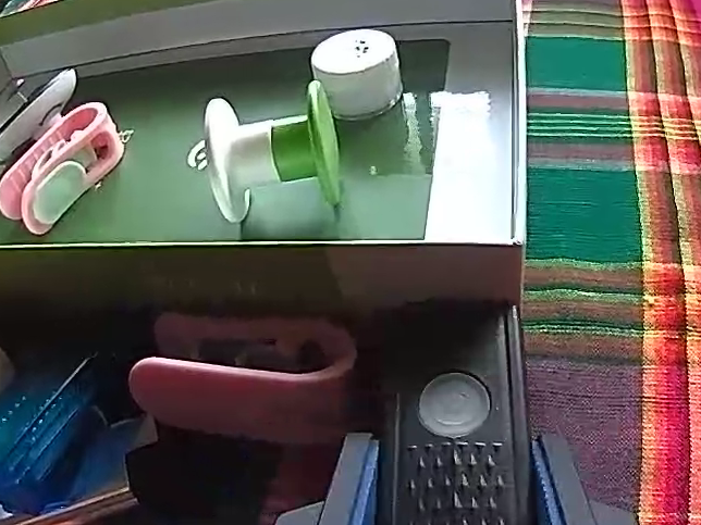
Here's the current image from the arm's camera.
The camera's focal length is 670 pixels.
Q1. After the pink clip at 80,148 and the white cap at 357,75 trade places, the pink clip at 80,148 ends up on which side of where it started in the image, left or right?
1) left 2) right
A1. 2)

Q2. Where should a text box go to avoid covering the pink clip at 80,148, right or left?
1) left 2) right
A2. 2)

